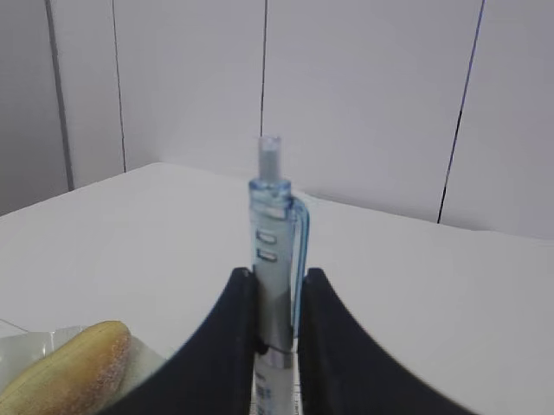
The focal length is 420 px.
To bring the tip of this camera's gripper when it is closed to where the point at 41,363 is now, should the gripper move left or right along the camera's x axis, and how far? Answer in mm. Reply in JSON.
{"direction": "left", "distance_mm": 192}

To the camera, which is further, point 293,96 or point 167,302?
point 293,96

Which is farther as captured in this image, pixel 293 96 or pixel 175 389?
pixel 293 96

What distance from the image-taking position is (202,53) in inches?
38.62

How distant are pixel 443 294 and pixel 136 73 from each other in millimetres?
887

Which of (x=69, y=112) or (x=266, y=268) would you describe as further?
(x=69, y=112)

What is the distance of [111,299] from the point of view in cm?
55.8

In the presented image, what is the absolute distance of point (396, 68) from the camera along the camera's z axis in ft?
2.665

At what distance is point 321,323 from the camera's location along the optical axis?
86 millimetres

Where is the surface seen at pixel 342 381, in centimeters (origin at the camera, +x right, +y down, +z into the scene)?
(1.0, 3.0, 6.7)

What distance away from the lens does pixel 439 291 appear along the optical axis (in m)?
0.605

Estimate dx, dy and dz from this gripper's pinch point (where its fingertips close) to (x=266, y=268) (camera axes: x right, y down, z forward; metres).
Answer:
(-0.002, -0.006, -0.013)

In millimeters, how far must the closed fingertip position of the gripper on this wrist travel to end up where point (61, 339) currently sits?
362

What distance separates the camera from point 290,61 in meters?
0.896

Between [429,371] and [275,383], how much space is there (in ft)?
1.306

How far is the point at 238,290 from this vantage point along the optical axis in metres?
0.101

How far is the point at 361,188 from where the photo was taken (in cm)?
92.3

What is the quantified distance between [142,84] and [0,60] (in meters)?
0.344

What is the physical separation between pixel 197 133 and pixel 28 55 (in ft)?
1.623

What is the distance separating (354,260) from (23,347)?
1.505ft

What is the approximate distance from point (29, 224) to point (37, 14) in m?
0.638

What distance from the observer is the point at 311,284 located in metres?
0.103

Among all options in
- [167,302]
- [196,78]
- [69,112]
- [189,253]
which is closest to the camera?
[167,302]

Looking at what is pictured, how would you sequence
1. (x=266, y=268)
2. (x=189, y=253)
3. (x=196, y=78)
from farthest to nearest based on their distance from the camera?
(x=196, y=78) > (x=189, y=253) > (x=266, y=268)

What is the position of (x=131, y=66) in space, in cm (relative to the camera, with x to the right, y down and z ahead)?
(-37.4, -31.8, 108.6)

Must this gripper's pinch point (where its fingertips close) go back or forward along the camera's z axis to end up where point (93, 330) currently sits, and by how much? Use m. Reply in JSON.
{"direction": "forward", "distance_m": 0.250}

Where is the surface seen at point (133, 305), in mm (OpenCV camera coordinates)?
(-185, 147, 547)
